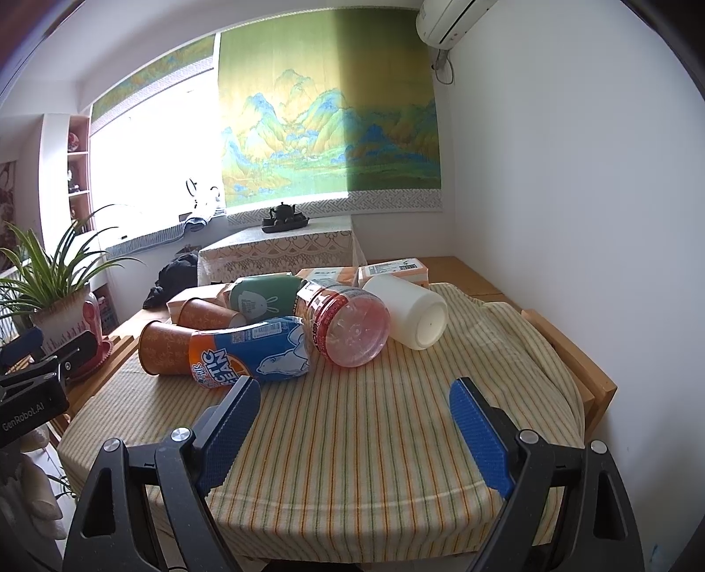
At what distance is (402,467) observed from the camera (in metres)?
0.177

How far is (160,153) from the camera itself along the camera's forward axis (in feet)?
5.121

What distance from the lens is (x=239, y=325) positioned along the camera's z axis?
33.6cm

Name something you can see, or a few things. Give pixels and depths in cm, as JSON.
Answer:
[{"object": "white cup", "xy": [408, 310], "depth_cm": 29.1}]

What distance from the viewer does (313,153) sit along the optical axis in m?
1.551

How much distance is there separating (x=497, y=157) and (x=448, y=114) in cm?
68.7

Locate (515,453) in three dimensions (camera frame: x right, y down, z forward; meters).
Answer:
(0.046, 0.042, 0.058)

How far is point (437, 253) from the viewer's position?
1.848 metres

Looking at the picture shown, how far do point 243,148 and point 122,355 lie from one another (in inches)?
64.79

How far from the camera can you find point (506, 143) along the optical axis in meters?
0.929

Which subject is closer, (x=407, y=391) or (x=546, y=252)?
(x=407, y=391)

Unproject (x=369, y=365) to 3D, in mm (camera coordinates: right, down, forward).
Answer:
(18, 69, 300)

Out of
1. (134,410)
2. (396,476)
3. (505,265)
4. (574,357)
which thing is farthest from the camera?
(505,265)

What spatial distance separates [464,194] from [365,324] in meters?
1.591

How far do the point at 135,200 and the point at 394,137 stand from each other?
2.559 meters

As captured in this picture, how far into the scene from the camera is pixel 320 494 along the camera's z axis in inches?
6.25

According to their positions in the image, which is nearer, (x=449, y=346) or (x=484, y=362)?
(x=484, y=362)

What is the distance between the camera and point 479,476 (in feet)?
0.510
